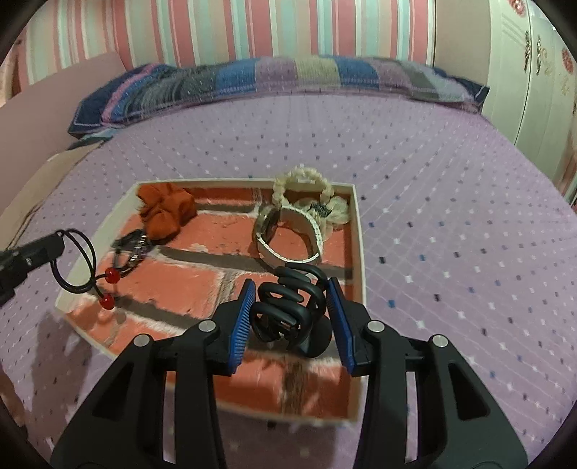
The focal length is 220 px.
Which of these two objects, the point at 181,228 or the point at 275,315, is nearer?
the point at 275,315

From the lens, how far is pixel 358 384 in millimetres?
115

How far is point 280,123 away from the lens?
489mm

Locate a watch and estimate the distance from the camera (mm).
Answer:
(285, 235), 246 mm

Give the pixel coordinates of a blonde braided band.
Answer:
[307,191]

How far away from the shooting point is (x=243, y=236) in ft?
0.820

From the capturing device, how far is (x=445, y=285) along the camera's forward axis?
0.614 ft

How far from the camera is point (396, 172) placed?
1.077 feet

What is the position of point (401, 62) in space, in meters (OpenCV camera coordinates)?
(0.630, -0.929, 0.853)

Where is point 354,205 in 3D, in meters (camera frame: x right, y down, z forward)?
(0.072, -0.026, 0.234)

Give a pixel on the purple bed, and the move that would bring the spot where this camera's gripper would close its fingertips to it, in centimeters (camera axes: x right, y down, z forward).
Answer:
(451,217), offset (23.0, -5.5, 12.4)

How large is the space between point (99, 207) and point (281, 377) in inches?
17.53

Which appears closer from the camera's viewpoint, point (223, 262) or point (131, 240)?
point (223, 262)

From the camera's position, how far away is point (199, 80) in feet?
2.396

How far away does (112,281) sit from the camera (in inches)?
7.30

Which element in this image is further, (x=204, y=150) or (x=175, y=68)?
(x=175, y=68)

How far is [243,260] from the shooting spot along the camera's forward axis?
22.7 cm

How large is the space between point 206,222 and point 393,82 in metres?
0.912

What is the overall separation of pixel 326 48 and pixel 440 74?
28.64 inches

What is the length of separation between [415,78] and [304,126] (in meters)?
0.739
